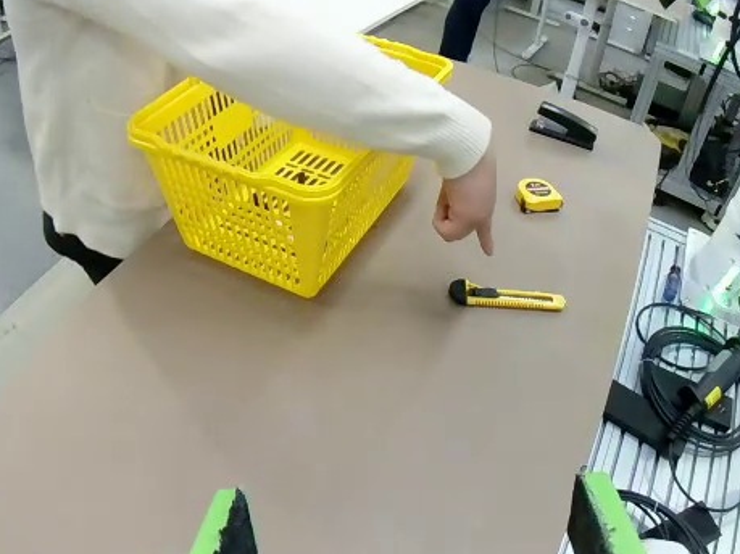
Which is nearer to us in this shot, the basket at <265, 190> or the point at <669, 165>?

The basket at <265, 190>

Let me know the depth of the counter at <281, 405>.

Roughly 575 mm

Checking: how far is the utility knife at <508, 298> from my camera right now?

Roughly 684 mm

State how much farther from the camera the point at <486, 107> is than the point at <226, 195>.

Roughly 462 mm

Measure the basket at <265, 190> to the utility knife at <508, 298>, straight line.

Roughly 325 mm

